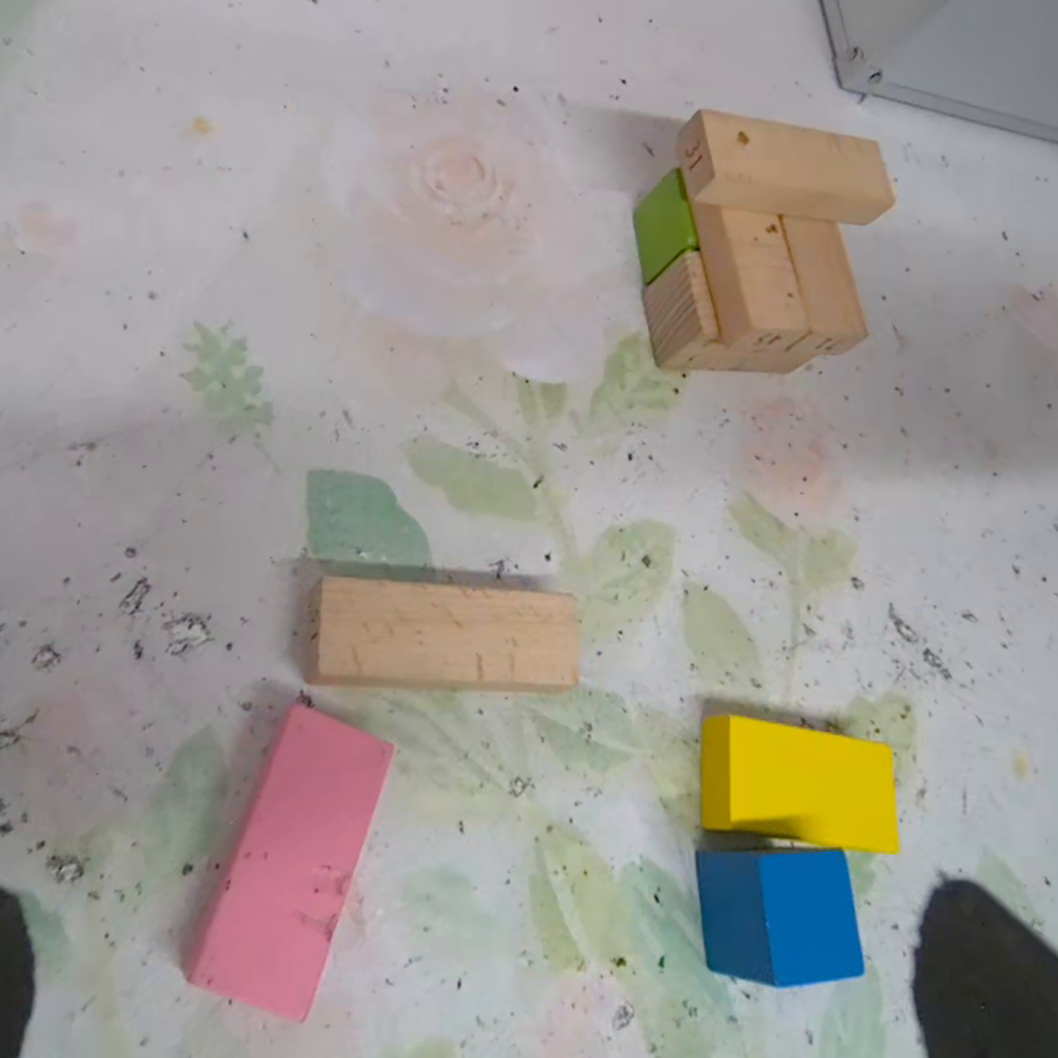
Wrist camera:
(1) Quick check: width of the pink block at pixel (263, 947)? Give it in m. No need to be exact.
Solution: 0.03 m
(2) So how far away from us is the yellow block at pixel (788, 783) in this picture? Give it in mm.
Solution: 270 mm
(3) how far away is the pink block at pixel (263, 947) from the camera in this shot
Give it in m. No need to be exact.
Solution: 0.21 m
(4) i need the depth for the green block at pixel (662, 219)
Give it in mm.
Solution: 330 mm
